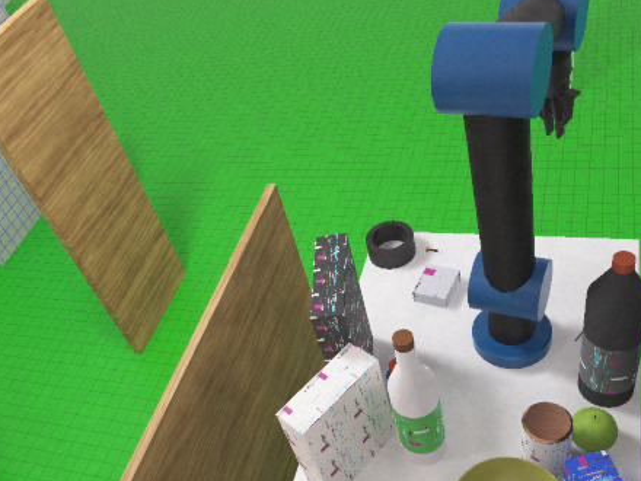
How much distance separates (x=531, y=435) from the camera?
1.008 metres

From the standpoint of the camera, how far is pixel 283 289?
163.8cm

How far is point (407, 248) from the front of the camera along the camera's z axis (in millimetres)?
1453

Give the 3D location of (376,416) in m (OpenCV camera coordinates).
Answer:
(0.093, 0.290, 1.103)

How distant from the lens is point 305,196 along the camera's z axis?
9.485ft

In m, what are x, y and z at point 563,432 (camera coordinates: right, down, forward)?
(0.361, 0.285, 1.000)

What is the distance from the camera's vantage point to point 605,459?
0.983 meters

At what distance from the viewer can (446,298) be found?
4.426ft

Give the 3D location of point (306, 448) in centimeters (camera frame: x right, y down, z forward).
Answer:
(-2.0, 31.2, 99.7)

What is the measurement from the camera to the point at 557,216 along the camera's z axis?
2482 mm

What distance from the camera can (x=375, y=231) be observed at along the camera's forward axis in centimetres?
150.6

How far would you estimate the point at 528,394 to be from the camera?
1.182m
